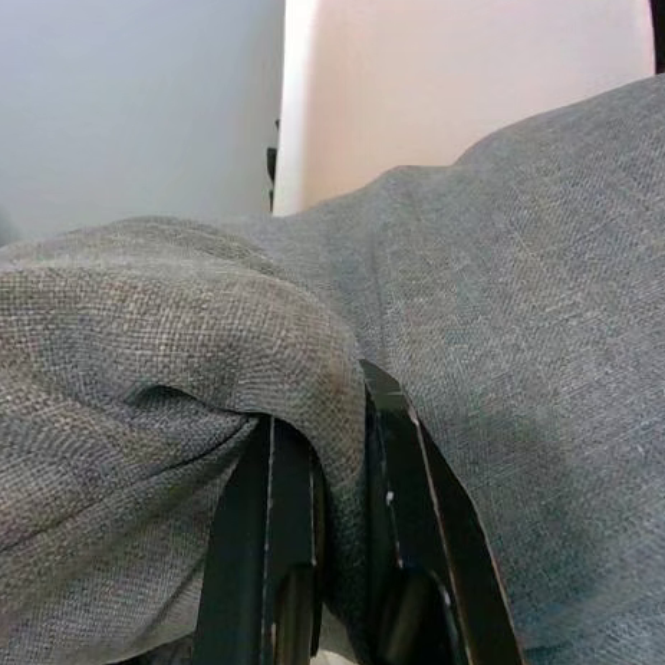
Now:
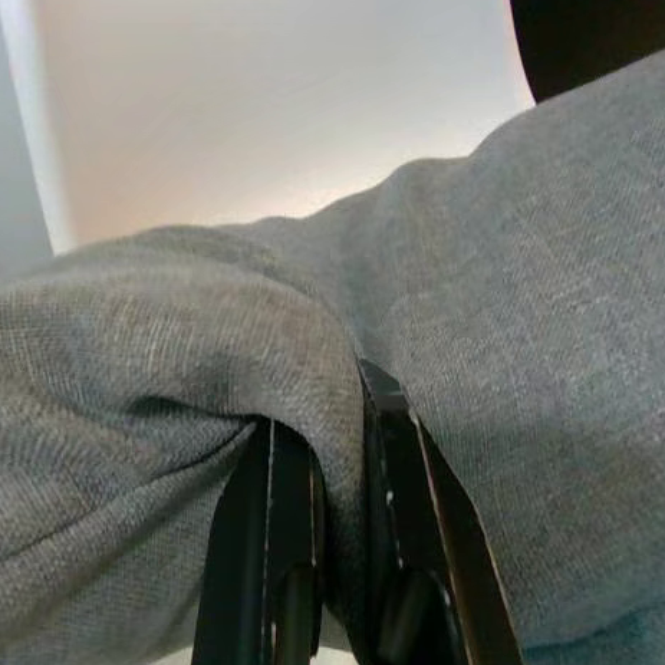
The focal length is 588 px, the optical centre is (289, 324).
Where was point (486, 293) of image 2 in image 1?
[479, 297]
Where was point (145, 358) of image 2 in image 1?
[156, 348]
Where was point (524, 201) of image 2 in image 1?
[516, 211]
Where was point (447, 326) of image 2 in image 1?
[441, 326]
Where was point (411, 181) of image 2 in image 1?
[400, 187]
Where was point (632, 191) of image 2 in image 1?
[618, 208]
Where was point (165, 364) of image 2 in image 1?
[177, 354]
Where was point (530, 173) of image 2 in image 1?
[521, 183]
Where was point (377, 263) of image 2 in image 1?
[372, 262]
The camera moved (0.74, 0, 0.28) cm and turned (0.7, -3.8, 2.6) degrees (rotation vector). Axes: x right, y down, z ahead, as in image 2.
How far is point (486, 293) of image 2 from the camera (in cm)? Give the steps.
Match in image 1: (479, 297)
Lens distortion: small
With the camera's turn undone = (479, 297) rotated by (-0.7, 3.8, -2.6) degrees = (522, 294)
Disparity in x = 522 - 486 = 36 px
Pixels from centre = 522 - 289 = 233 px
Depth = (focal length · move right - pixels from centre · move ahead) / disparity = (588 · 0.74 - 233 · 0.28) / 36 = (435.12 - 65.24) / 36 = 369.88 / 36 = 10.3 cm
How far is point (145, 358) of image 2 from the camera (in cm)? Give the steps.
Match in image 1: (156, 348)
Lens distortion: small
With the camera's turn undone = (156, 348) rotated by (-0.7, 3.8, -2.6) degrees = (198, 360)
Disparity in x = 198 - 145 = 53 px
Pixels from centre = 198 - 289 = -91 px
Depth = (focal length · move right - pixels from centre · move ahead) / disparity = (588 · 0.74 - (-91) · 0.28) / 53 = (435.12 - (-25.48)) / 53 = 460.6 / 53 = 8.7 cm
